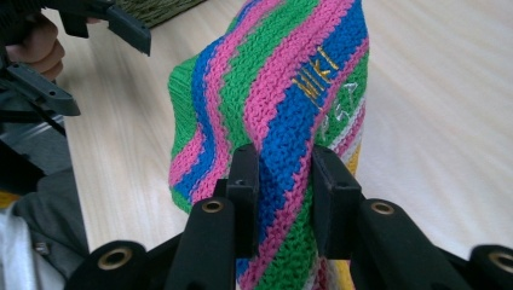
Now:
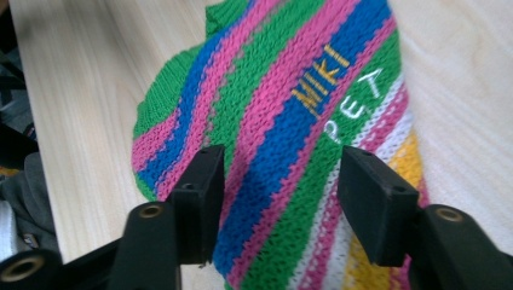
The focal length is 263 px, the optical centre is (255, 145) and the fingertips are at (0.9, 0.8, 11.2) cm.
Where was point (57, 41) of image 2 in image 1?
[89, 93]
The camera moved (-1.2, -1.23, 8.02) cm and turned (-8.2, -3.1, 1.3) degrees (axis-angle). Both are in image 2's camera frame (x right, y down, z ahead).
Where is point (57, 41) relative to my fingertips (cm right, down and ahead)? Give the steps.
Same point in image 1: (89, 93)
Lens distortion: small
Without the rotation = (89, 93) rotated by (8.2, 3.1, -1.3) degrees = (101, 59)
Parallax in x = 101 − 57 = 44 px
Pixels from centre = 101 − 255 = -154 px
Depth = (focal length × move right − pixels from centre × move ahead) / parallax = (263 × (-1.2) − (-154) × 8.02) / 44 = (-315.6 − (-1235.08)) / 44 = 919.48 / 44 = 20.9 cm
Right of the camera ≈ -15.9 cm
Down from the camera ≈ -8.4 cm
Offset = (right, down, depth) − fingertips = (-15.9, -8.4, 20.9) − (0.9, 0.8, 11.2) = (-16.8, -9.2, 9.7) cm
If I closed now, would that point be between the fingertips? no
